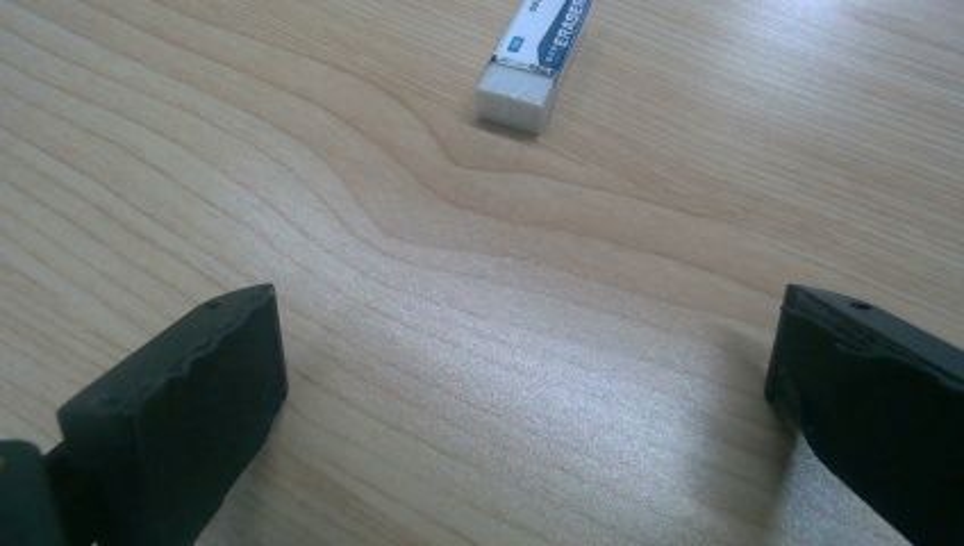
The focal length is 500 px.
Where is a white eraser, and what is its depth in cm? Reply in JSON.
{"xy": [519, 83], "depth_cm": 11.9}
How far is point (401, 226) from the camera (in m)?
0.11
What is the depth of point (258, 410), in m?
0.08
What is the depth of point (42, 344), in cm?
10.1
